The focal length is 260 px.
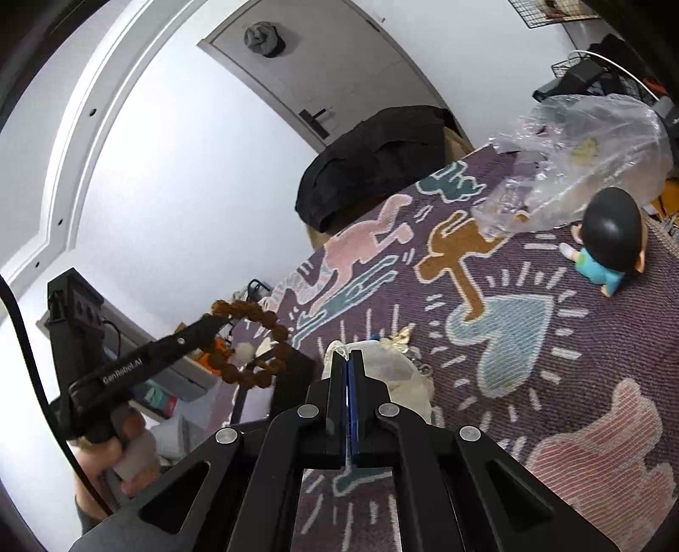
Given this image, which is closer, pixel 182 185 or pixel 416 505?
pixel 416 505

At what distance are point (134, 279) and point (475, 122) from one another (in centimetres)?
306.4

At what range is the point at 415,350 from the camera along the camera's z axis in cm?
26.9

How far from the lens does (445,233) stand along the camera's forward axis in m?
0.349

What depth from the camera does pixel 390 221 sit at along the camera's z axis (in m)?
0.464

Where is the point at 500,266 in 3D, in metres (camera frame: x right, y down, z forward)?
(0.173, -0.028, 0.251)

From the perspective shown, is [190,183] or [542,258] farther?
[190,183]

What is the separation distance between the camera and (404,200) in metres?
0.451

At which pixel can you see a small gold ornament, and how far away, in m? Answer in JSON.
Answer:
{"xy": [401, 338], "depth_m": 0.286}

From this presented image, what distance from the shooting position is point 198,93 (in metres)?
1.142

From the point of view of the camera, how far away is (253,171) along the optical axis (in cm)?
154.3

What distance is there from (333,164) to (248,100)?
46.78 inches

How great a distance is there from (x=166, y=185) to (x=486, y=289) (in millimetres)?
2101

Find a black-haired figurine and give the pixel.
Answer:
(607,238)

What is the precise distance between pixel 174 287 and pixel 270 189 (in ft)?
4.380

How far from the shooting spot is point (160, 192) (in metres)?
1.534

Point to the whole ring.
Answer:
[251, 340]

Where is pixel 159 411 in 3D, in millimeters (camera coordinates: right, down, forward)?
(-2466, 1594, 2586)

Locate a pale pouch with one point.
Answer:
(395,374)

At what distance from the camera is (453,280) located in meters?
0.289

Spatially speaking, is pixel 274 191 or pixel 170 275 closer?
pixel 274 191

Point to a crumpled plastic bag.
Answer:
(586,157)
